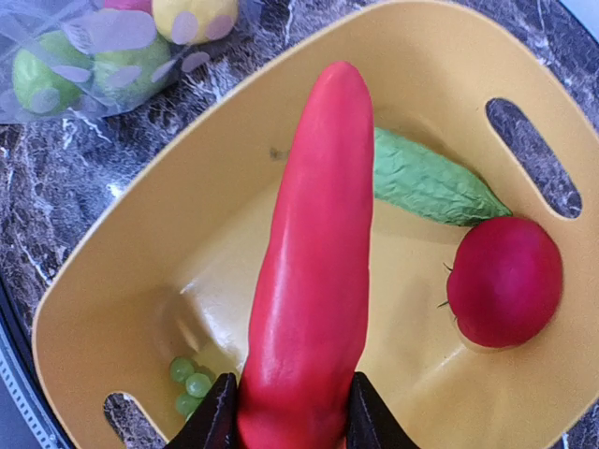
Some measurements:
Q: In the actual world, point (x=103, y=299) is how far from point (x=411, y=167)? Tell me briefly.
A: Looks like 20.3 centimetres.
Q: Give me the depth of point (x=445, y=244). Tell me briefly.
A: Estimated at 21.0 centimetres.
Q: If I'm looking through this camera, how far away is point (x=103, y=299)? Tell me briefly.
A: Maybe 17.6 centimetres.
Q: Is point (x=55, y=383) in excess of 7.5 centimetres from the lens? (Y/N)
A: Y
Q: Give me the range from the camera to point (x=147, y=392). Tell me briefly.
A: Roughly 19.5 centimetres from the viewpoint.
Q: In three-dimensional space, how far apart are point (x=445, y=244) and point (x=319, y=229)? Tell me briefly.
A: Roughly 17.1 centimetres in a straight line.
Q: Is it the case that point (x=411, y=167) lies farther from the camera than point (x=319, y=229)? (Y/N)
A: Y
